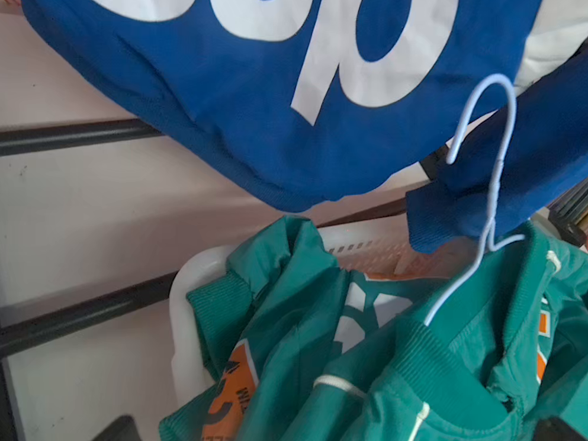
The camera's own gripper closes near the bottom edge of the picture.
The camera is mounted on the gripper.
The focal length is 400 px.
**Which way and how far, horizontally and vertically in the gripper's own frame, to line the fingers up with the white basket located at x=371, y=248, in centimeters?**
Right by 3.7 centimeters / down by 10.3 centimeters.

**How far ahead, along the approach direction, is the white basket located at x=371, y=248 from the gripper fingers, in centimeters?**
25.0 centimeters.

